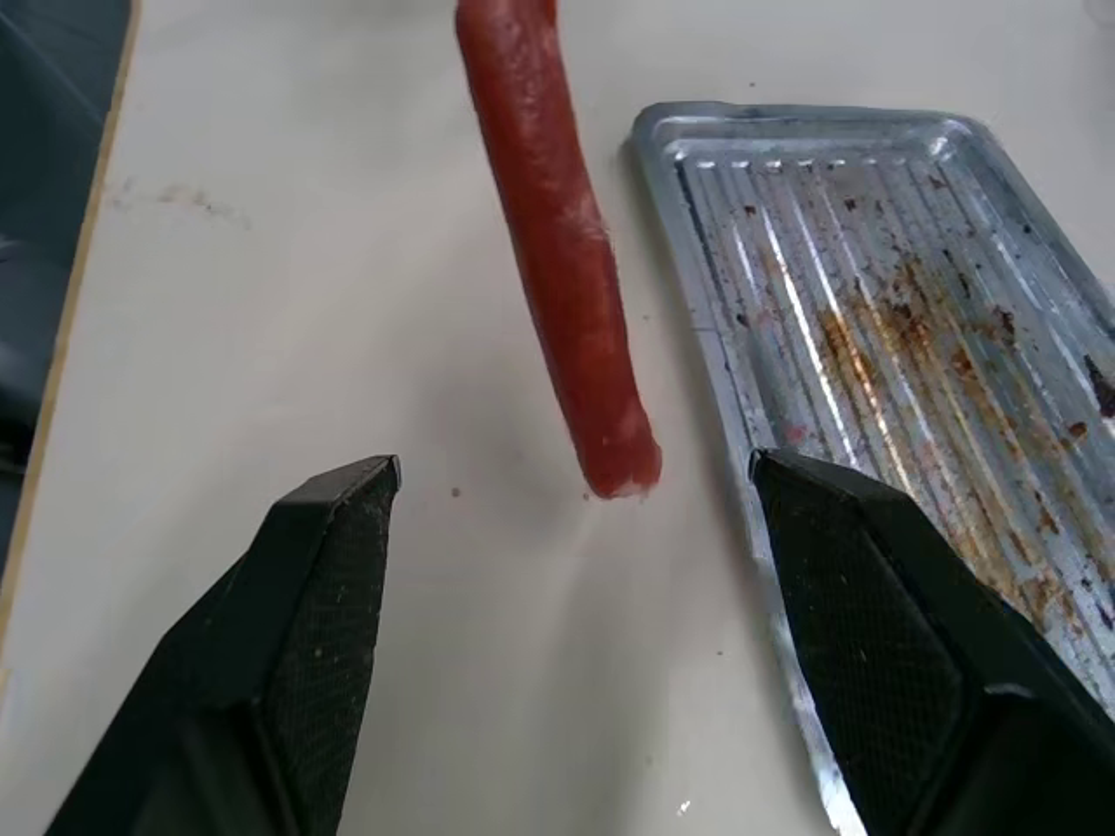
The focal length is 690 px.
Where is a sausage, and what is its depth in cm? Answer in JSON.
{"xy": [506, 35], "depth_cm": 10.0}
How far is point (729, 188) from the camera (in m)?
0.229
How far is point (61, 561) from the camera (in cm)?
16.1
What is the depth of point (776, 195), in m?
0.230
